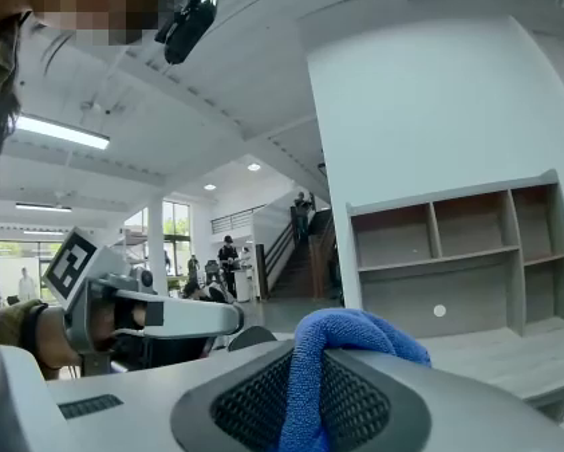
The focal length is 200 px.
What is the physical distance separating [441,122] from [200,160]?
3.066 metres

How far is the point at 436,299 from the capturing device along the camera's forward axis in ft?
2.148

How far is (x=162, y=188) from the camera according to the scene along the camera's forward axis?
3.421m

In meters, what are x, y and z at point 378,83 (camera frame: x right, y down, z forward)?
(0.488, -0.765, 0.877)

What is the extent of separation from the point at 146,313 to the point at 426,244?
90.0cm

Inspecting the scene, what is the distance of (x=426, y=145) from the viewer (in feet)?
2.432

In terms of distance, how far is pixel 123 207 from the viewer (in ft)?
12.718

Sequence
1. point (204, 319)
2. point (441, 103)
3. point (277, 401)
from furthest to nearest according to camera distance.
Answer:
point (441, 103)
point (204, 319)
point (277, 401)

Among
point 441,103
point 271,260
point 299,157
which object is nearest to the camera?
point 441,103

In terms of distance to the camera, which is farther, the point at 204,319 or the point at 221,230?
the point at 221,230

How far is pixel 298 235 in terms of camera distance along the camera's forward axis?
17.095 feet

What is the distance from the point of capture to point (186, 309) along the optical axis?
13.9 centimetres

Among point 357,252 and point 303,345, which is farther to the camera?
point 357,252

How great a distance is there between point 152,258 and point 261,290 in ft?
7.247

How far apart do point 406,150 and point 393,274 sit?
56.0 cm

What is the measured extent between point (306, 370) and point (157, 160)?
3.586 metres

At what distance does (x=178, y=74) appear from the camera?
1595 mm

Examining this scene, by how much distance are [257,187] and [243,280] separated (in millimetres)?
2229

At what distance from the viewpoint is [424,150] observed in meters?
0.746

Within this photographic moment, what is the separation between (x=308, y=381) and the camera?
0.279ft

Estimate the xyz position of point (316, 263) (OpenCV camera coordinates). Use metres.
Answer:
(0.770, 0.841, 4.402)

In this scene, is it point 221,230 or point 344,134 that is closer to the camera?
point 344,134

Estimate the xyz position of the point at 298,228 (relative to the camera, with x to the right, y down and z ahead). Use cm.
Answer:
(41.6, 7.0, 525.6)
